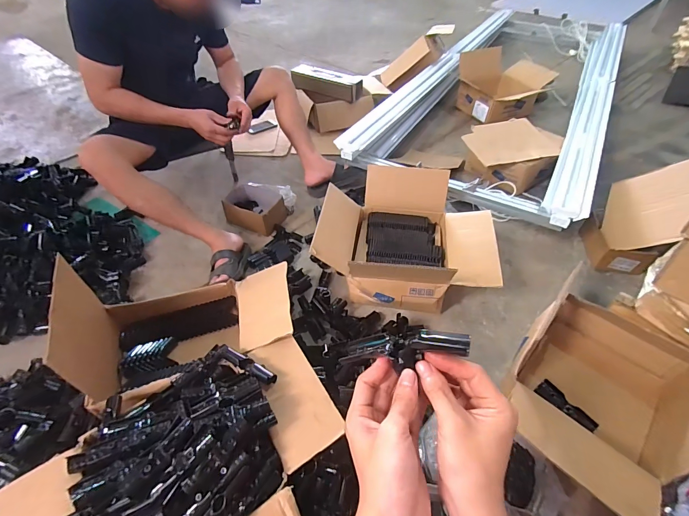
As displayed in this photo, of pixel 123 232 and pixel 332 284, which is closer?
pixel 332 284

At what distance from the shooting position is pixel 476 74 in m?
1.924

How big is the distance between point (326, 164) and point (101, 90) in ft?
2.453

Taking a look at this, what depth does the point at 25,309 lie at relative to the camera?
955mm

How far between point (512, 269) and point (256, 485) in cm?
97.1

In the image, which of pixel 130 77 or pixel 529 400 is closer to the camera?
pixel 529 400

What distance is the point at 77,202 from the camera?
51.22 inches

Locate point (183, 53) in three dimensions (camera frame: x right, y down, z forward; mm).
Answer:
(-546, -695, 1170)

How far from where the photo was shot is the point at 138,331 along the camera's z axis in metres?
0.935

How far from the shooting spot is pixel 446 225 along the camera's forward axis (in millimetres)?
1092

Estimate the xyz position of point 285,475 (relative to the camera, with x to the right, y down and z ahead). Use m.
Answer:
(-0.107, 0.394, 0.627)

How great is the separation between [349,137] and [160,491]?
1.168 meters

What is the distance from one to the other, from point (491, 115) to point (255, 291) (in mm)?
1516

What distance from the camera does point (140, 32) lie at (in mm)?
1038

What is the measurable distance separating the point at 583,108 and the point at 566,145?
1.211ft

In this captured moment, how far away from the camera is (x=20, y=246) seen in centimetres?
104.1

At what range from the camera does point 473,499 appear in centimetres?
28.4

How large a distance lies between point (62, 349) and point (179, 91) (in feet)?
3.153

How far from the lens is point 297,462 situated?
25.30 inches

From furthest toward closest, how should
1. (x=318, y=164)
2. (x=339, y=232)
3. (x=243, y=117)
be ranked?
(x=318, y=164), (x=243, y=117), (x=339, y=232)

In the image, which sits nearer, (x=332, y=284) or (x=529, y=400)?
(x=529, y=400)

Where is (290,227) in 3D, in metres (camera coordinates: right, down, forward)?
(-0.199, -0.112, 1.280)

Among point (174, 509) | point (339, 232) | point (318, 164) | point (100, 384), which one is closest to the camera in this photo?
point (174, 509)
